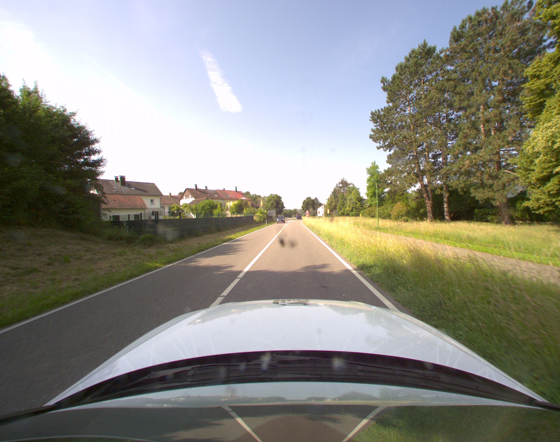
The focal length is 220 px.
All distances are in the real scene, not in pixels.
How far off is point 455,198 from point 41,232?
3884 centimetres

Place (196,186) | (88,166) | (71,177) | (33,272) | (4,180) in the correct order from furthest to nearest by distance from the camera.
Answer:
1. (196,186)
2. (88,166)
3. (71,177)
4. (4,180)
5. (33,272)

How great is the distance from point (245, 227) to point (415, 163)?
2175cm

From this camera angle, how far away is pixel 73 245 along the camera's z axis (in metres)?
9.72

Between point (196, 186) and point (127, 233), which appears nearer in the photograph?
point (127, 233)

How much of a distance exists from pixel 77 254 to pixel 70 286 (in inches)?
159

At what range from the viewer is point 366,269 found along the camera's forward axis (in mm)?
6079

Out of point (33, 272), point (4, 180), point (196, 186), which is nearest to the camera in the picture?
point (33, 272)

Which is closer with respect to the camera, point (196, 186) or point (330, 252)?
point (330, 252)

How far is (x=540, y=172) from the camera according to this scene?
10.8 meters

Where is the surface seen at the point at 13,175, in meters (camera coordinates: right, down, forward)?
(-9.60, -1.63, 8.43)

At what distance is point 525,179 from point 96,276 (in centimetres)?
2194

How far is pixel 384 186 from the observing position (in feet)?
89.5

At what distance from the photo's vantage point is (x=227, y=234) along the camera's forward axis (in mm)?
21277

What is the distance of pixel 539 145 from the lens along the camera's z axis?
911 cm

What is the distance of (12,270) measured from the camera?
6785 millimetres

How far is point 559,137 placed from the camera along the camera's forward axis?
8.12m

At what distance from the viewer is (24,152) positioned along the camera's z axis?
31.6ft

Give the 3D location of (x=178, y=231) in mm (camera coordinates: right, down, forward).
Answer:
(-6551, 688, 14785)

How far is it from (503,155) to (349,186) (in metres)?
61.1

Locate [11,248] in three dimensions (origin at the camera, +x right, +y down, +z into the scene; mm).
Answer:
(-8891, 874, 7802)

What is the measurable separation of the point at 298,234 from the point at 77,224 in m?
13.6
